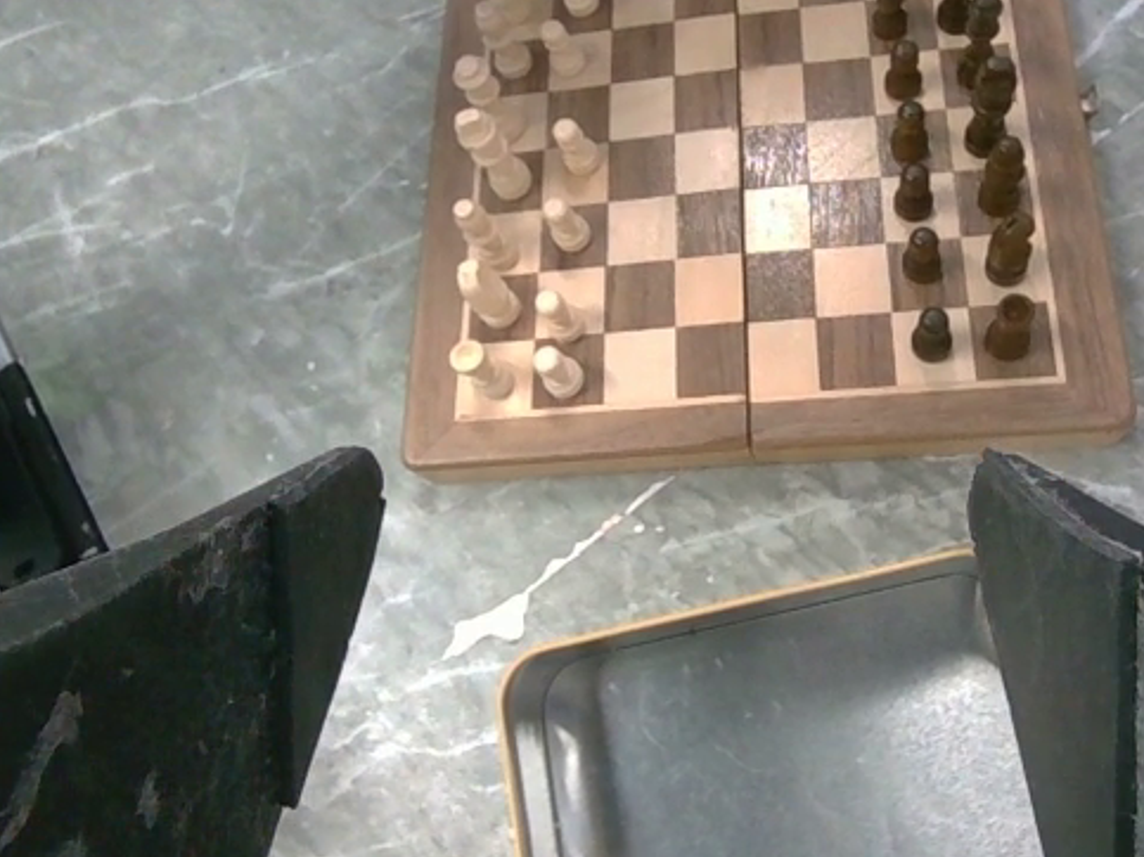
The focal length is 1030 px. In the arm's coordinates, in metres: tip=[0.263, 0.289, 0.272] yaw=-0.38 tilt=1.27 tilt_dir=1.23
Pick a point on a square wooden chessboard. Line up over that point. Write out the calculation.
Square wooden chessboard: pixel (740, 294)
Where the gripper would land: (803, 656)
Offset right in the picture ≈ -0.019 m
Offset up in the picture ≈ 0.140 m
Picture right, in the arm's axes = (cos(yaw), sin(yaw)) = (cos(-0.38), sin(-0.38)) = (0.929, -0.371)
Picture up, in the arm's axes = (-sin(yaw), cos(yaw)) = (0.371, 0.929)
Move = offset right · picture right + offset up · picture up = -0.019 · (0.929, -0.371) + 0.140 · (0.371, 0.929) = (0.034, 0.137) m
Goal = tip + move = (0.263, 0.289) + (0.034, 0.137) = (0.297, 0.426) m
Distance to move = √(0.034² + 0.137²) = 0.141 m
Lined up before moving (within 0.02 m)? 0.141 ≥ 0.02, so no
